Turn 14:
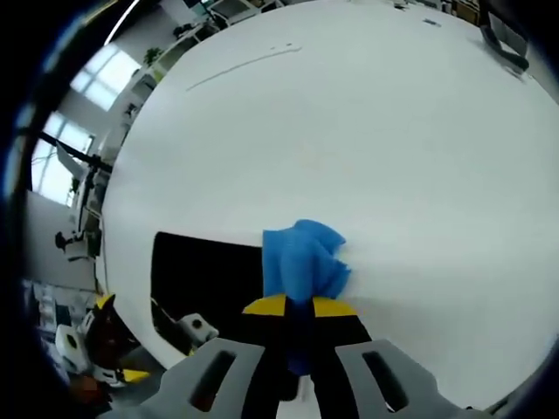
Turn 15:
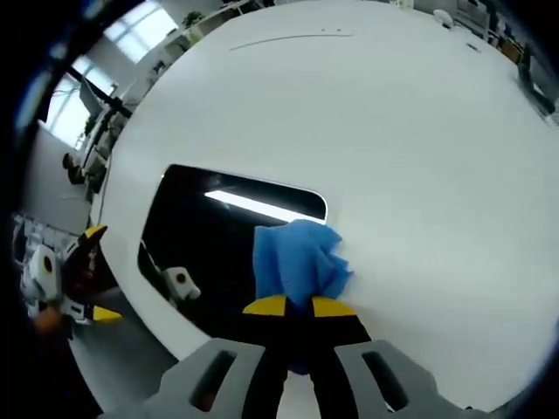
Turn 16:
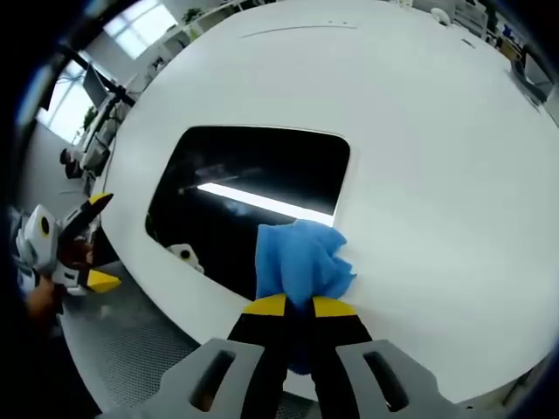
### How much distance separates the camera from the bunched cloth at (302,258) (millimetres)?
It's about 103mm away.

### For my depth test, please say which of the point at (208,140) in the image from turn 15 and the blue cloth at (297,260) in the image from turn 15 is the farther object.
My answer is the point at (208,140) in the image from turn 15.

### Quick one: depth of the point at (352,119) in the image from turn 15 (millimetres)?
Roughly 163mm.

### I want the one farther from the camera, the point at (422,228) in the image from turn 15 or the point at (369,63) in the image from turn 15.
The point at (369,63) in the image from turn 15 is more distant.

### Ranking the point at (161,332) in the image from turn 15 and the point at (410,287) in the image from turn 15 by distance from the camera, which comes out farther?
It would be the point at (161,332) in the image from turn 15.

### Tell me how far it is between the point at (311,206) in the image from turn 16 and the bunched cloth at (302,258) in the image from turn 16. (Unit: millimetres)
It's about 53mm.

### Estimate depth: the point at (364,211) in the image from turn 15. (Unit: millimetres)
138mm or so.

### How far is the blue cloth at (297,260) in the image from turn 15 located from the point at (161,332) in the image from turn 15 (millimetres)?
Looks like 226mm.

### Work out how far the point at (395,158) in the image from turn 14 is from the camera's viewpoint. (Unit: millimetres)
Depth: 142mm.

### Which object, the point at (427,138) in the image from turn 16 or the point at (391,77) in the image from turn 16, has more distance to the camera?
It's the point at (391,77) in the image from turn 16.

